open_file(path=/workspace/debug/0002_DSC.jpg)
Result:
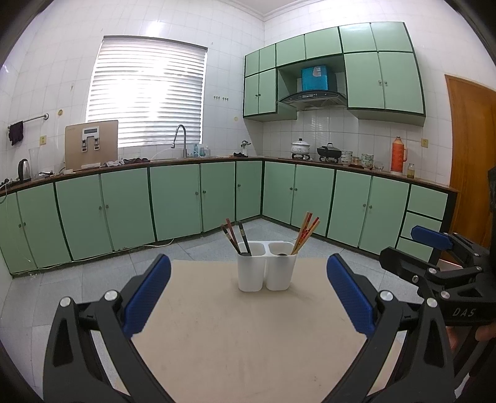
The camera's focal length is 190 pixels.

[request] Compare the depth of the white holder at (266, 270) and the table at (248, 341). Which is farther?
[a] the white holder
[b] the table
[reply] [a]
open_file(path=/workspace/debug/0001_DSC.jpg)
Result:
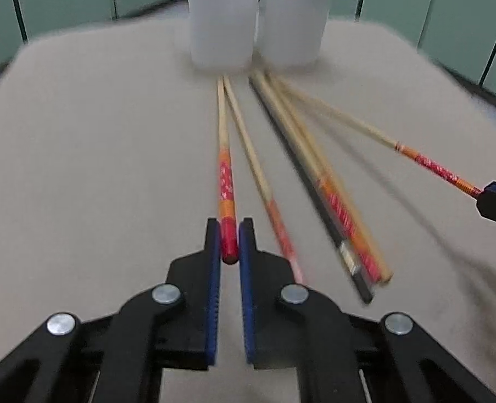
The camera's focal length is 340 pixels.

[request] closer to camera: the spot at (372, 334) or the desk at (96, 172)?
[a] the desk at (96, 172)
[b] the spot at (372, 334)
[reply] [b]
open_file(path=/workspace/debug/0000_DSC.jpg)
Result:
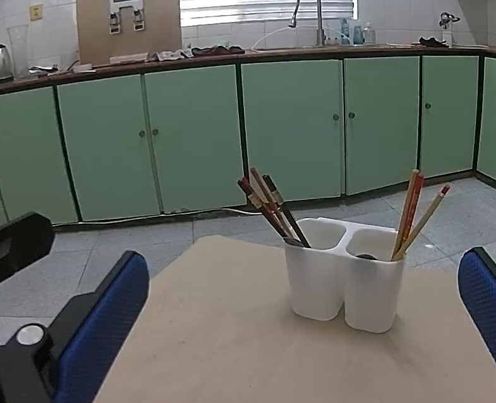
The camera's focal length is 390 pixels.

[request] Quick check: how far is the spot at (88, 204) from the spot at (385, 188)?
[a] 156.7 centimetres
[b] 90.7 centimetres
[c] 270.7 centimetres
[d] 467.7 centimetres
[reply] [a]
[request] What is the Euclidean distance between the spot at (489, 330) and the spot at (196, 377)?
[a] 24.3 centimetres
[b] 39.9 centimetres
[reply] [b]
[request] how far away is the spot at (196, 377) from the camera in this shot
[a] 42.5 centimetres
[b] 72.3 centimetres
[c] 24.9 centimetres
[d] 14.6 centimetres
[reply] [a]
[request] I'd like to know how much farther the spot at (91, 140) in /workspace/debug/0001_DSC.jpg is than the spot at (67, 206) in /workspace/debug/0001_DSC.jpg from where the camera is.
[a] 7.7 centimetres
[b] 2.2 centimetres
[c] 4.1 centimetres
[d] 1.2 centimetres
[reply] [c]
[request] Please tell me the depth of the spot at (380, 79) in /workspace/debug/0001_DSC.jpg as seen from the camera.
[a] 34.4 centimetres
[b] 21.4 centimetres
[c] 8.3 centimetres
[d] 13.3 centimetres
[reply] [a]
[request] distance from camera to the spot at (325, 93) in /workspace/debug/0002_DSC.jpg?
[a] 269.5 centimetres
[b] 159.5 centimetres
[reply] [b]
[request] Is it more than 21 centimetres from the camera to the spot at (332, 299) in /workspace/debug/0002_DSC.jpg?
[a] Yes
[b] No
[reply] [a]
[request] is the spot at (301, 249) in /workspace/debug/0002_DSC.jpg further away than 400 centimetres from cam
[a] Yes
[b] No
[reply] [b]
